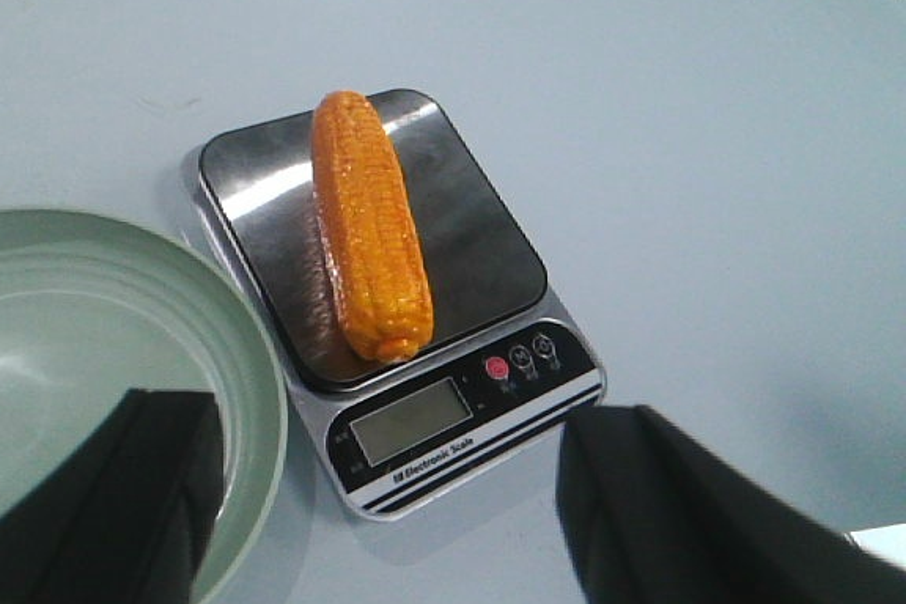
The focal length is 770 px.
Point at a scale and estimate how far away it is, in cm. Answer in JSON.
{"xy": [405, 431], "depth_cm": 33.6}
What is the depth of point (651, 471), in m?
0.095
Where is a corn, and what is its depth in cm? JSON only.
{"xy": [362, 203], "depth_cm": 32.6}
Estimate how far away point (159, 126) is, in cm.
41.4
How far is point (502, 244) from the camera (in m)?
0.384
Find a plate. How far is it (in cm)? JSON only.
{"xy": [36, 312], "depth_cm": 33.8}
